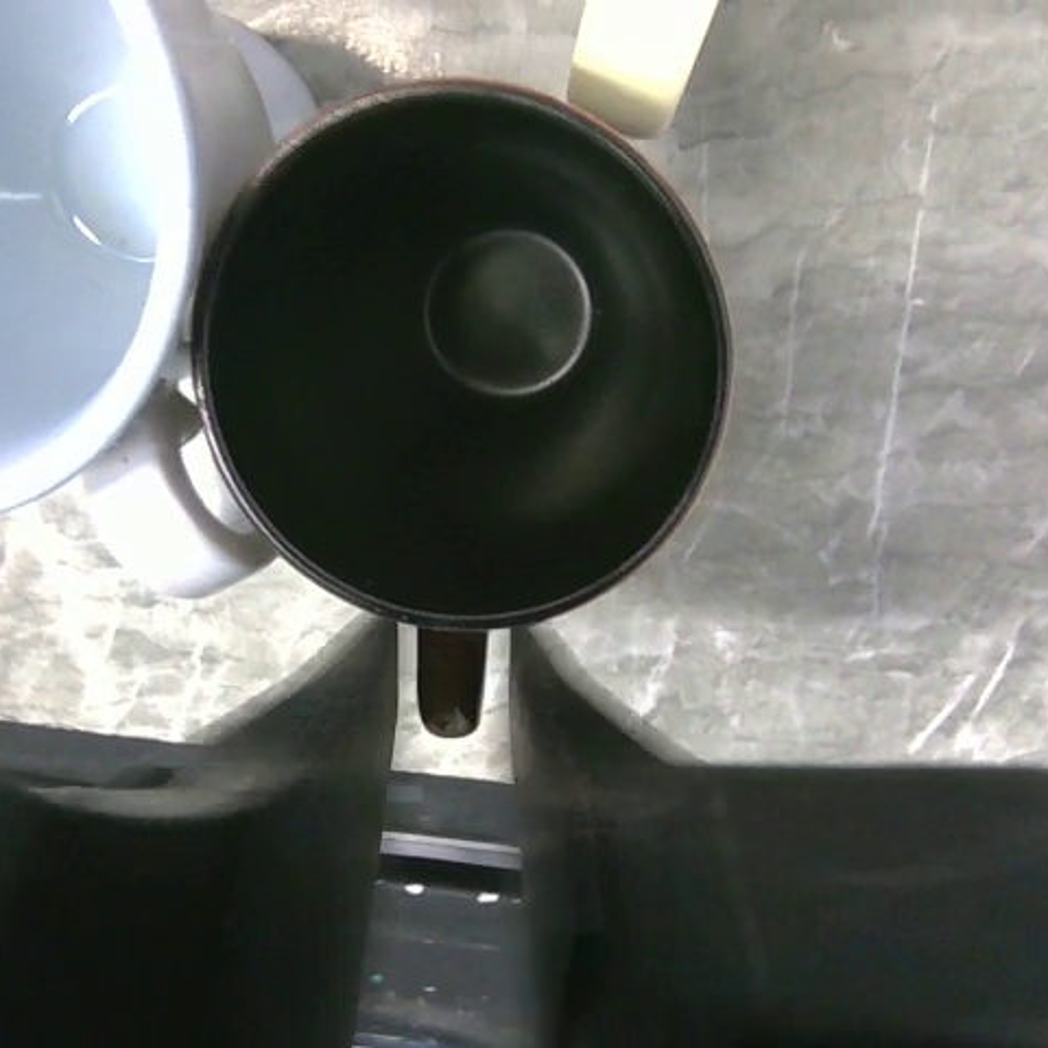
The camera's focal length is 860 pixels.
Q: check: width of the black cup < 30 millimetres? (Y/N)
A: N.
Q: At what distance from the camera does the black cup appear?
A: Somewhere near 181 millimetres.
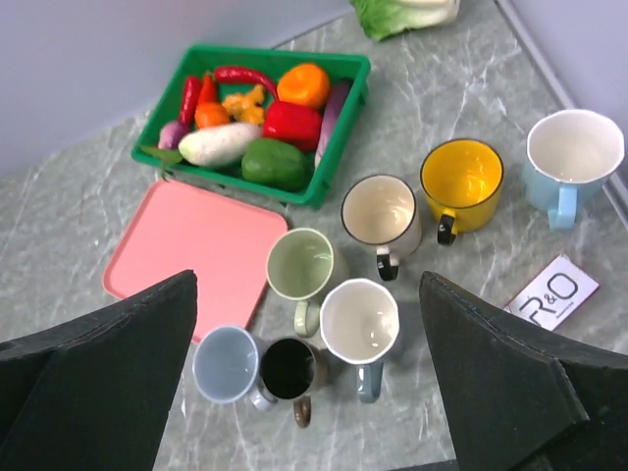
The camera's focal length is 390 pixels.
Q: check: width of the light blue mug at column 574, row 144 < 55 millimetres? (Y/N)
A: N.
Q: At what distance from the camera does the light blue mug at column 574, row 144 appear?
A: Somewhere near 386 millimetres.
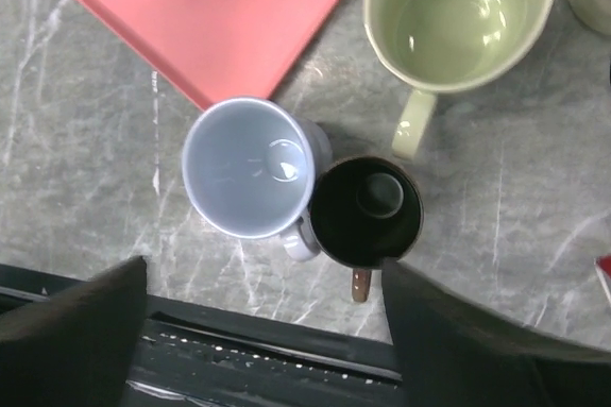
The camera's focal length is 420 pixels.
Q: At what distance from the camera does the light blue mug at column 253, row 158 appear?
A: Somewhere near 311 millimetres.
